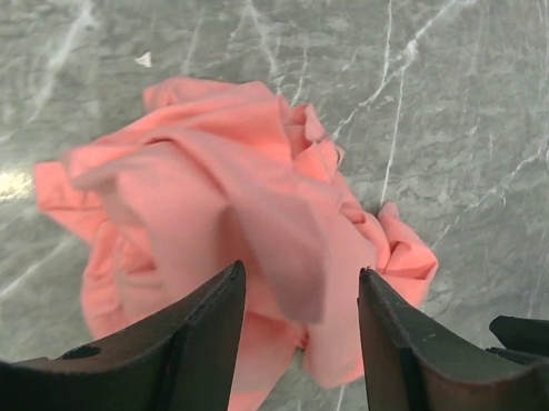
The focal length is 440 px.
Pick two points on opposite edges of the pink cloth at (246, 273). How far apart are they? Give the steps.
Actual span: about 21.3 cm
Edge pixels: (128, 125), (335, 385)
Span in the image = sqrt((335 - 128)^2 + (385 - 125)^2) = 332 px
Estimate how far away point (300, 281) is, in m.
0.186
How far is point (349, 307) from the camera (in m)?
0.270
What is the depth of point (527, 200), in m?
0.476
